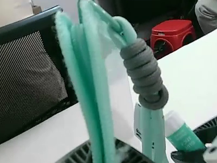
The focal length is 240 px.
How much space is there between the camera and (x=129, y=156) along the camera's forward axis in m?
0.105

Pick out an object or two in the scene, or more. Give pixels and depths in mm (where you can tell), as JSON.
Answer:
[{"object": "grey wound-cord toggle", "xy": [144, 75]}, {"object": "translucent mint-green zip pouch", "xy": [96, 100], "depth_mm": 103}]

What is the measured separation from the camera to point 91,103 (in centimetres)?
10.5

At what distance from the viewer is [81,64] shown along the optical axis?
10.4cm

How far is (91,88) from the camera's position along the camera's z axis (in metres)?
0.104

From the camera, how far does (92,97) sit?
0.105 metres

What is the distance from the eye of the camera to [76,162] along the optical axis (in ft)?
0.351

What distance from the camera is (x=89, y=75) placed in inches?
4.09

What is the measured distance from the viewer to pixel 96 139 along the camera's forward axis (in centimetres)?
10.2
